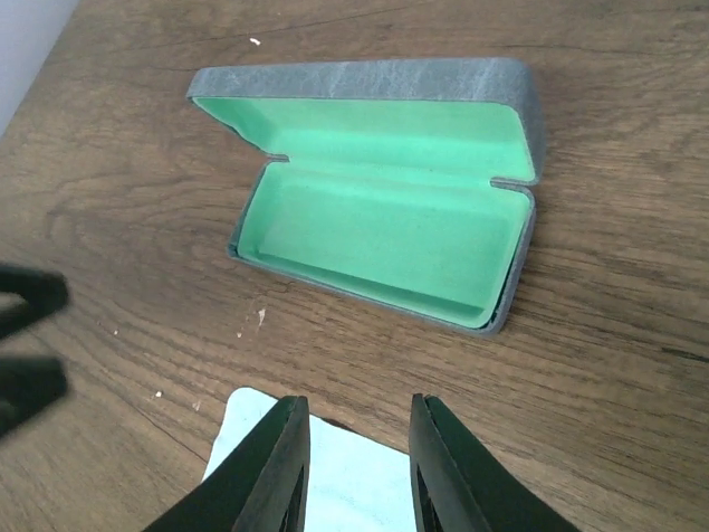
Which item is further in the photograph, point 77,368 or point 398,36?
point 77,368

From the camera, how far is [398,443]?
191 mm

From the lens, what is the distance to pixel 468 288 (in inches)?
7.82

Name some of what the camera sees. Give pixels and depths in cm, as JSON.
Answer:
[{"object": "open green-lined case", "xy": [389, 220], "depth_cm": 23.1}]

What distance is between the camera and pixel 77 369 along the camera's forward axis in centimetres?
31.0

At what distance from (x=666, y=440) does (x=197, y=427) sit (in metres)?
0.220

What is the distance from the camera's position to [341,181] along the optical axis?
251 millimetres

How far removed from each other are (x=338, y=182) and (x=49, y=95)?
18.21 inches

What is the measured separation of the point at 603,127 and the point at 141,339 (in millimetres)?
295

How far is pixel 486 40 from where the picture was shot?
0.244 metres

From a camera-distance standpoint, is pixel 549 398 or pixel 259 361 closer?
pixel 549 398

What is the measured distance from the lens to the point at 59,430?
0.296 m

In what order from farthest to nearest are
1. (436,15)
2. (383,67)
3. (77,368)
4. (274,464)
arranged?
(77,368) > (436,15) > (383,67) > (274,464)

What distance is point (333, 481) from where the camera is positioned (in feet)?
0.651

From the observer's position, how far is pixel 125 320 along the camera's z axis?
304mm

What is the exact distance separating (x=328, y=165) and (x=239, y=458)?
199 millimetres

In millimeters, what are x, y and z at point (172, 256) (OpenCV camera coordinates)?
(-128, -7, 304)

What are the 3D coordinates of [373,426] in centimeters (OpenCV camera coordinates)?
(0.9, 7.3, 19.9)
